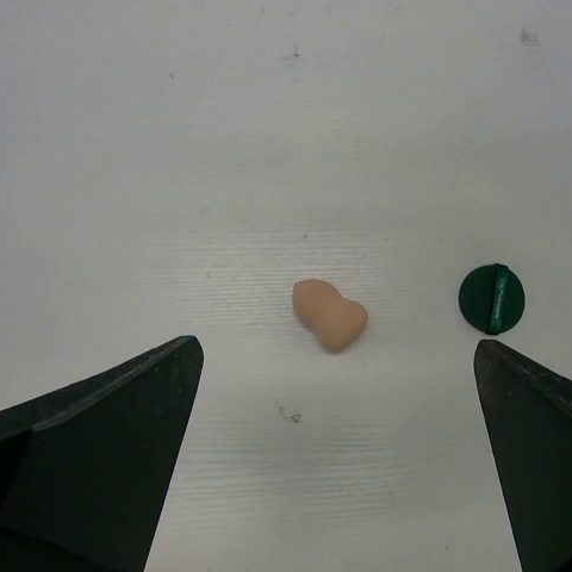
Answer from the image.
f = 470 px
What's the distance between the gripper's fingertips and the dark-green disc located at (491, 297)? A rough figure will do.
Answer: 9 in
